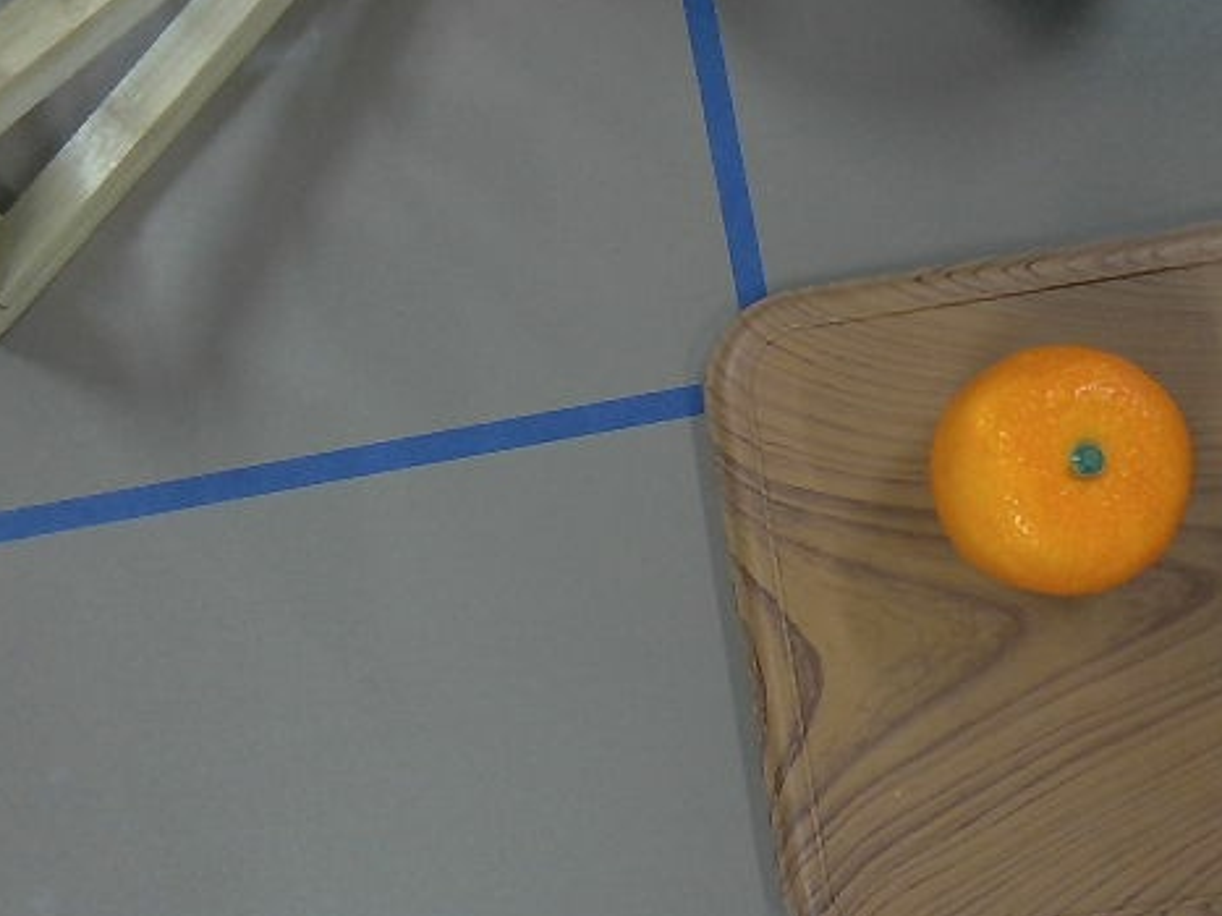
Test: the orange width greater than 0.04 meters? Return a boolean. true
Depth estimate for the orange, please. Answer in a sentence. It's 0.330 meters away.
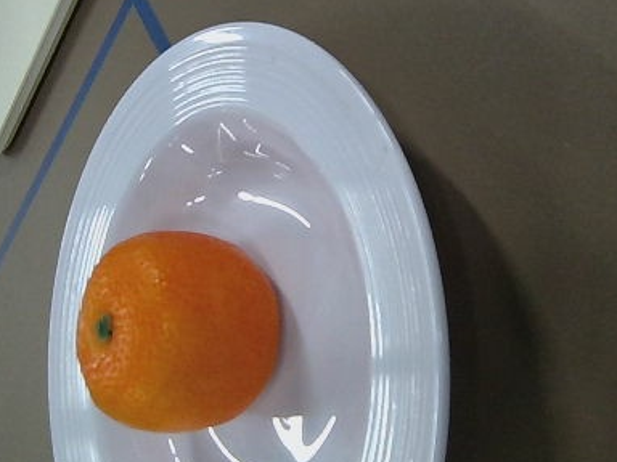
Depth estimate for the plate at (245, 138), please. Answer in a sentence. It's 0.264 meters away.
